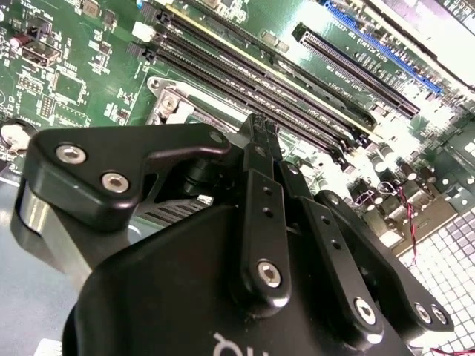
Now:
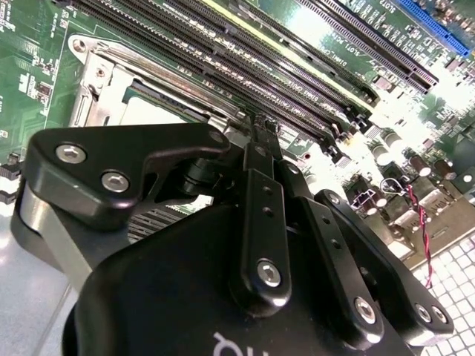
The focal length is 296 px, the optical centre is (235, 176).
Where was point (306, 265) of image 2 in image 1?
on the gripper
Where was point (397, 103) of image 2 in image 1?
[390, 125]
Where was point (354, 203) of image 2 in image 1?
[357, 201]
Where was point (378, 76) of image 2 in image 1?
[376, 105]
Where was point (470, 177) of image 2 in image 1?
[447, 181]
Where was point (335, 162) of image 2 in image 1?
[343, 169]
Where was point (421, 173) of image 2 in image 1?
[409, 178]
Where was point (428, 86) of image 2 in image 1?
[412, 114]
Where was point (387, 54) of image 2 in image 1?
[382, 91]
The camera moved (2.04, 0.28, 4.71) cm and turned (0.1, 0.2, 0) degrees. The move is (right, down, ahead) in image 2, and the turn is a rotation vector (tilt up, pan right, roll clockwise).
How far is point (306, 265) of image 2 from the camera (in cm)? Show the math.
Same point in image 1: it moves with the camera, so can't triangulate
Depth by eye ≈ 8.7 cm
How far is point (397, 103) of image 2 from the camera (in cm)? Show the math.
Same point in image 1: (390, 125)
Lens distortion: small
Corrected for the turn = (390, 125) rotated by (-0.1, -0.2, 0) degrees = (389, 126)
Parallax in y = 126 − 103 = 23 px
Pixels from centre = 126 − 176 = -50 px
Depth = (focal length × move down − pixels from centre × move ahead) / parallax = (296 × 0.28 − (-50) × 4.71) / 23 = (82.88 − (-235.5)) / 23 = 318.38 / 23 = 13.8 cm
